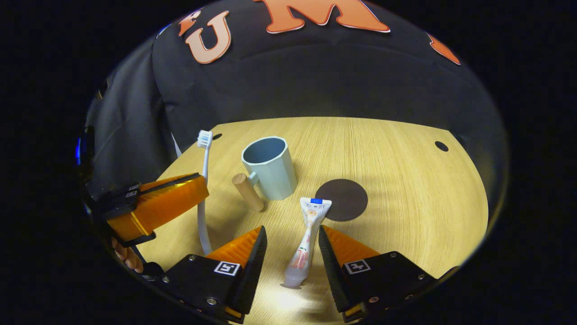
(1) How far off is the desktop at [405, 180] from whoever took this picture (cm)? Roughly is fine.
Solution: Roughly 22 centimeters from the viewpoint.
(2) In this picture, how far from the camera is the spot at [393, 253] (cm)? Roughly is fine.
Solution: It's roughly 6 centimeters from the lens.
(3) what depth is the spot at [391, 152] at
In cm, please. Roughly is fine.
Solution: About 28 centimeters.
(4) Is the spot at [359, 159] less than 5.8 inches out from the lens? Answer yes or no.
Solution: no
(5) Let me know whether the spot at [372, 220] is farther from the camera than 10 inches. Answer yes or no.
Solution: no
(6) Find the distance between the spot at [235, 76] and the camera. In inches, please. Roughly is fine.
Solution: The spot at [235, 76] sits about 16 inches away.
